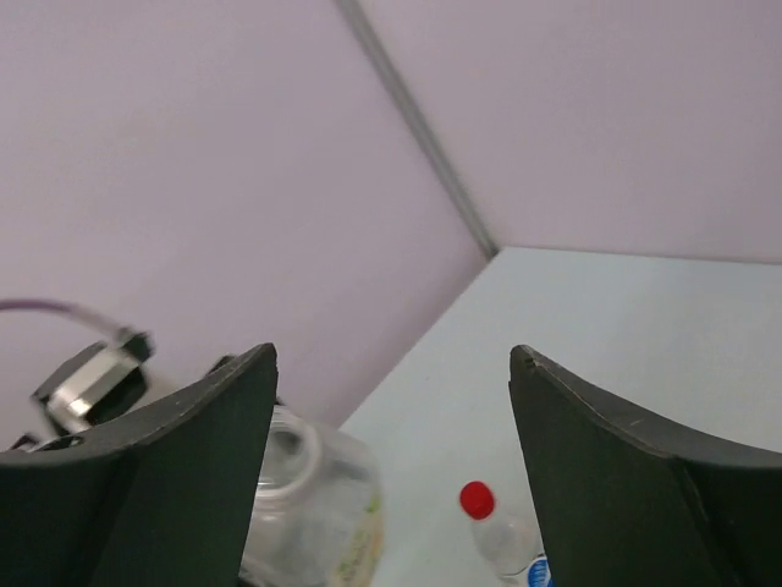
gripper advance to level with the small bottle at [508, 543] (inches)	0.8
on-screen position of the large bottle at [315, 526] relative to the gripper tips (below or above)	below
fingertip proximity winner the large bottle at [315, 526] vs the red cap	large bottle
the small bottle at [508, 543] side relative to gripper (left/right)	right
